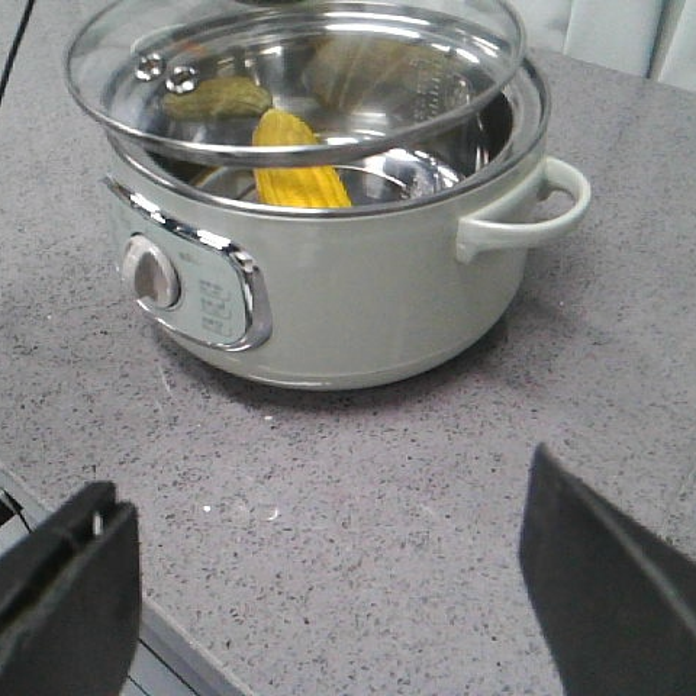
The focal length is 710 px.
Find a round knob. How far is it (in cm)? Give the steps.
Location: (147, 268)
Edge pixels: (127, 243), (170, 305)
Apparent size = sqrt((170 - 127)**2 + (305 - 243)**2) = 75 px
Physical size ~ 3.7 cm
Depth = focal length * physical size / apparent size = 710 * 3.7 / 75 = 35.0 cm
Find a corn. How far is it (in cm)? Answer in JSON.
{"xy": [297, 187], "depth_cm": 38.7}
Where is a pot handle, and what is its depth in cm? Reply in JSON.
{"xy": [479, 235], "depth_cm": 32.1}
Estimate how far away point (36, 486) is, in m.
0.37
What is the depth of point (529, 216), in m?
0.36
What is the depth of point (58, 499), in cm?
36.2
